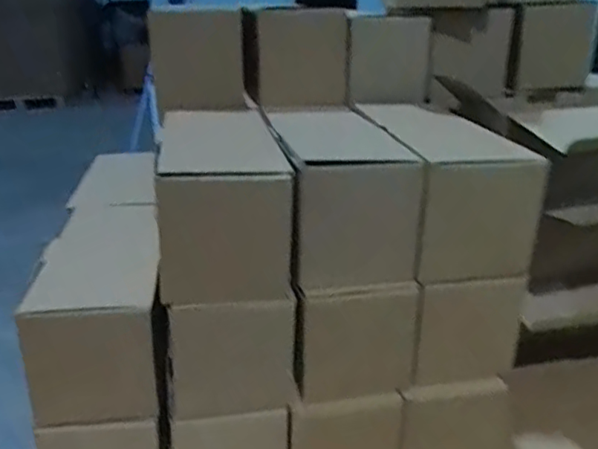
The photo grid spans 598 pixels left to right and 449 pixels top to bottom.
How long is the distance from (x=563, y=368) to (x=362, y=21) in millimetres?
447

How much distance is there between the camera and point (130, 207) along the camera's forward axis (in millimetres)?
571

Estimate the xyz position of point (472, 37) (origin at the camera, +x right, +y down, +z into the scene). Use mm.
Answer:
(190, -205, 631)

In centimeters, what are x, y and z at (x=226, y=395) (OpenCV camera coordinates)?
(-5.6, 13.1, 44.2)

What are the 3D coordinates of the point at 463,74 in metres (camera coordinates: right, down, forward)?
(0.186, -0.169, 0.649)

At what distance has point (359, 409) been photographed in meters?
0.47

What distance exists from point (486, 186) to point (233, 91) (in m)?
0.32

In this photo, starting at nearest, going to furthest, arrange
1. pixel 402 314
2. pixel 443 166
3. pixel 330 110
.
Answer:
pixel 443 166, pixel 402 314, pixel 330 110

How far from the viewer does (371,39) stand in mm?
612

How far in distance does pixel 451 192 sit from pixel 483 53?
1.012ft

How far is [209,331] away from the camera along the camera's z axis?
1.371 feet

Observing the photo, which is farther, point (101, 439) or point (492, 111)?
point (492, 111)

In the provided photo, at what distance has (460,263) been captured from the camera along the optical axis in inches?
17.10

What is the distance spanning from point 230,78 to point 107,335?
11.96 inches

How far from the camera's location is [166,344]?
1.387 feet

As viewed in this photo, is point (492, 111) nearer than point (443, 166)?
No

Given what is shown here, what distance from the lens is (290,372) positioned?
443 mm

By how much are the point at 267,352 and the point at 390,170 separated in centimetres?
16.4

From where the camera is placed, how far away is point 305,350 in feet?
1.43

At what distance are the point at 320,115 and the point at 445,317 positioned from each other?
227 mm

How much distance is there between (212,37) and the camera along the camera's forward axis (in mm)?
507

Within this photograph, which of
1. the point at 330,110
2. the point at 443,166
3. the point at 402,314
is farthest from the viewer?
the point at 330,110

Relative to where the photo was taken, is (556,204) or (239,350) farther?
(556,204)
